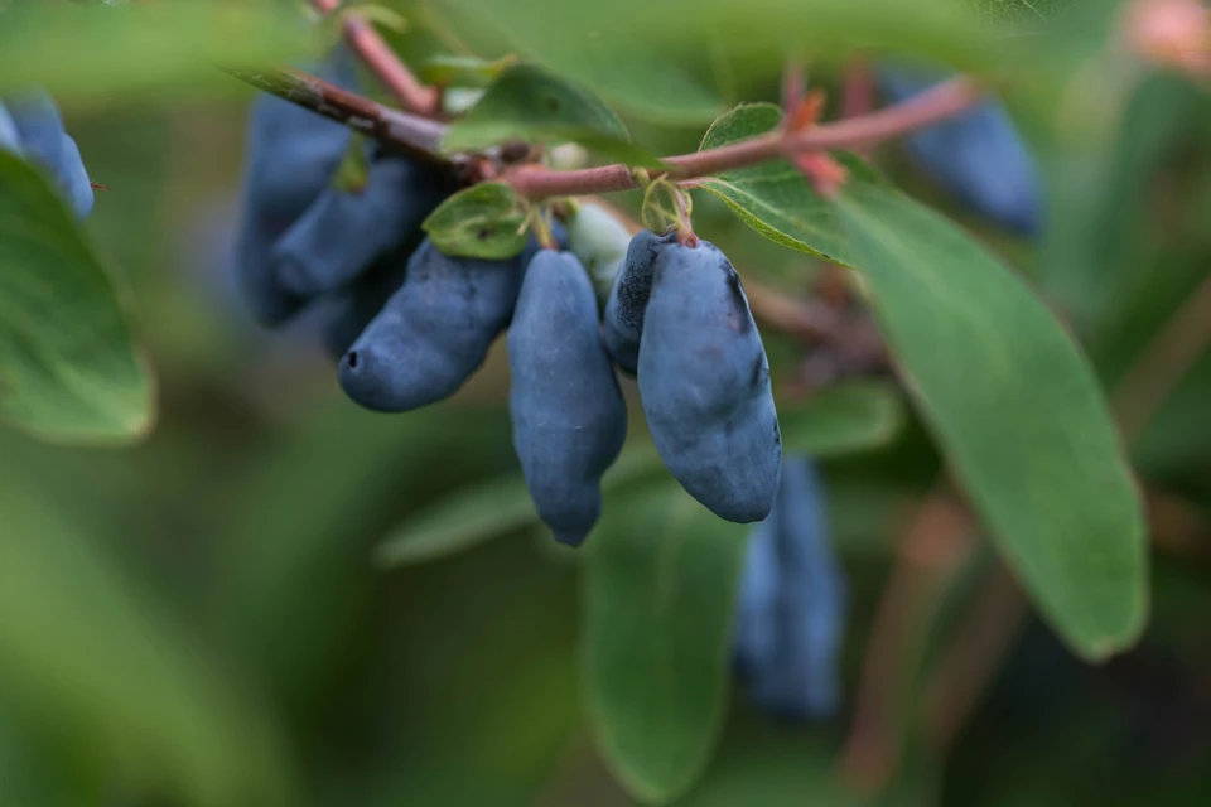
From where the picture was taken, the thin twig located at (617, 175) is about 122 millimetres away.
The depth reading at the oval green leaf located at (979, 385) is 143 millimetres.
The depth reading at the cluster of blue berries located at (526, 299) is 127 millimetres.
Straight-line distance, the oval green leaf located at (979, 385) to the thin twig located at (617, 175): 36 millimetres.
